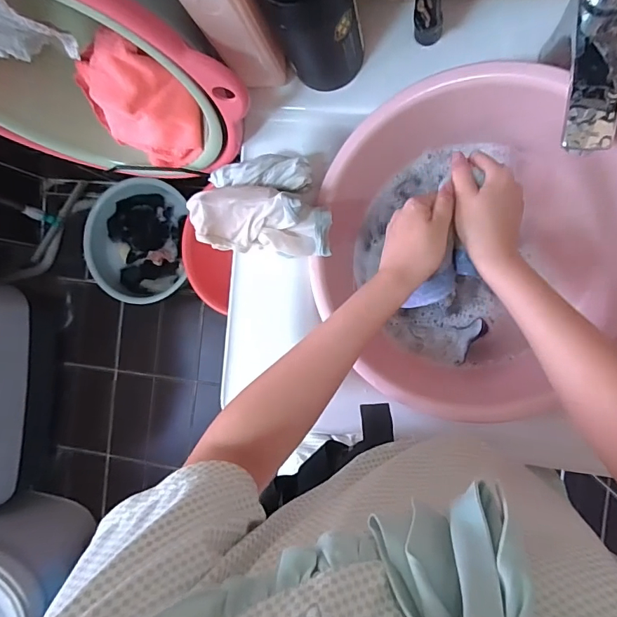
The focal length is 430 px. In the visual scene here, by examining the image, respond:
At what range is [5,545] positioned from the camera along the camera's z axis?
150.1 cm

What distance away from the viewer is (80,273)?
179.3 cm

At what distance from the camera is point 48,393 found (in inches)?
62.47

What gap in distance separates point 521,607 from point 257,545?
0.157 m

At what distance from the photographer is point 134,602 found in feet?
0.685

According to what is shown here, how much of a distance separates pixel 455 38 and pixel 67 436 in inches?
69.67

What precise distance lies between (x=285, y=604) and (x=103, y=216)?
4.958 feet

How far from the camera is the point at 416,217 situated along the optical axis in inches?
15.08

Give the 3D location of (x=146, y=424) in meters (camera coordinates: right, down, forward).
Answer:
(-0.572, 0.415, 1.572)

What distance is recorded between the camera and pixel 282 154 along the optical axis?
51.8cm

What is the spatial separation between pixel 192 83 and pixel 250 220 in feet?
0.452

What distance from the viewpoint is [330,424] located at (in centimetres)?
50.6

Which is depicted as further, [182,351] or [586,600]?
[182,351]

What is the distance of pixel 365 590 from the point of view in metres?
0.204

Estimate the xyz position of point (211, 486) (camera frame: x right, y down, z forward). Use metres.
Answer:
(-0.064, 0.120, 0.293)

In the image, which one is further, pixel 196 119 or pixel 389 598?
pixel 196 119

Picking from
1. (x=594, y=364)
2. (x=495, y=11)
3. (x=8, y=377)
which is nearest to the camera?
(x=594, y=364)

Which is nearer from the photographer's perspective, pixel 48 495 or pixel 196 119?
pixel 196 119

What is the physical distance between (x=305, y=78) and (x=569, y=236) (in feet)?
1.154

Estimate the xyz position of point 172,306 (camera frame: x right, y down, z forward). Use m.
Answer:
(-0.463, -0.006, 1.524)

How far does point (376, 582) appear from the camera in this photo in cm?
20.7

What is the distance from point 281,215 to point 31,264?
156.9 centimetres

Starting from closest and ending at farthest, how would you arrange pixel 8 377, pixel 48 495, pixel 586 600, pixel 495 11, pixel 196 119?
pixel 586 600
pixel 495 11
pixel 196 119
pixel 8 377
pixel 48 495
